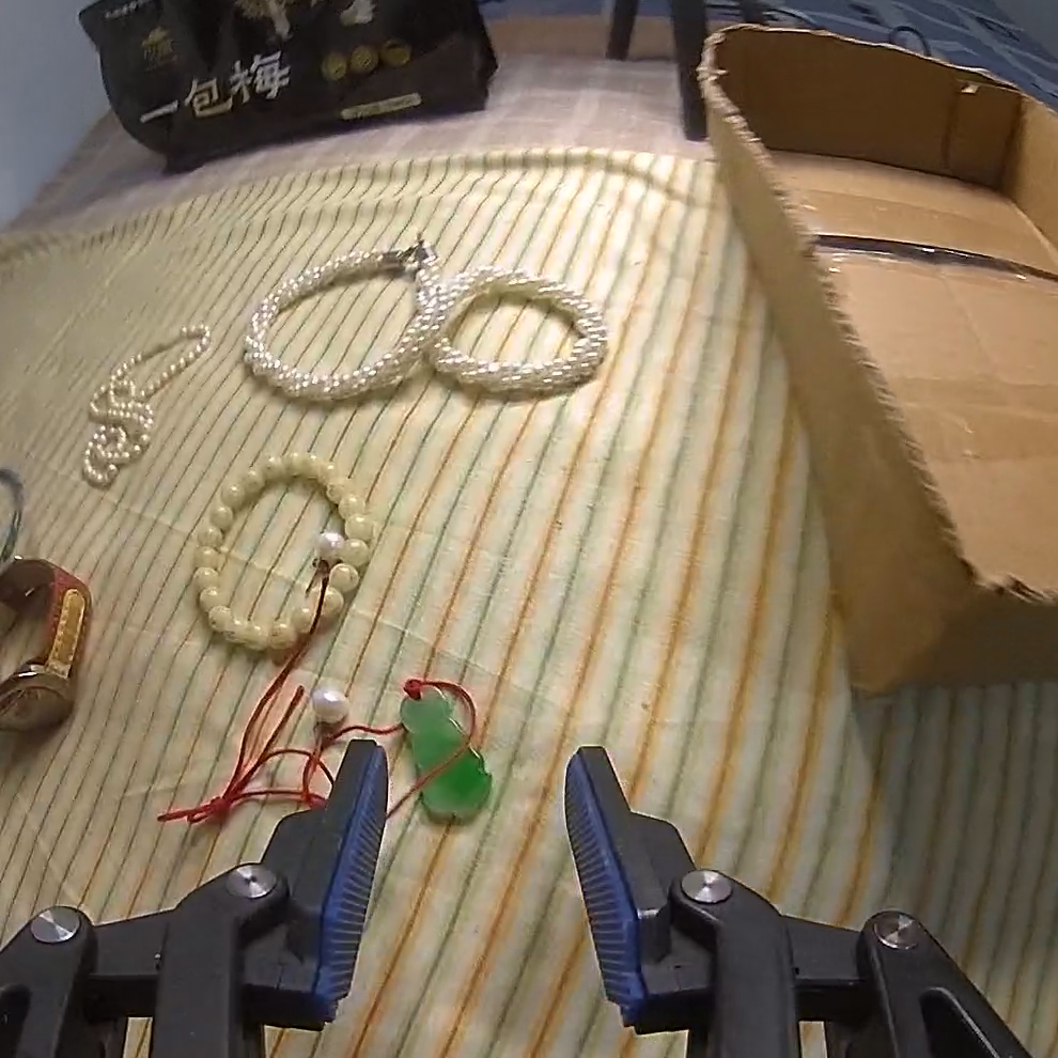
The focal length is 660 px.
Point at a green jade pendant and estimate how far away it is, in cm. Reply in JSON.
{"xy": [459, 791], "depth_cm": 14.6}
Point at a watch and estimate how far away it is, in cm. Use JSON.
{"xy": [36, 695], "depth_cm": 17.3}
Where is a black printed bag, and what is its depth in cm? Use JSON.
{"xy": [233, 73], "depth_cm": 28.4}
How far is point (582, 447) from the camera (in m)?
0.178
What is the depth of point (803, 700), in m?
0.137
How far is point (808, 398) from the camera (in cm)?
15.0
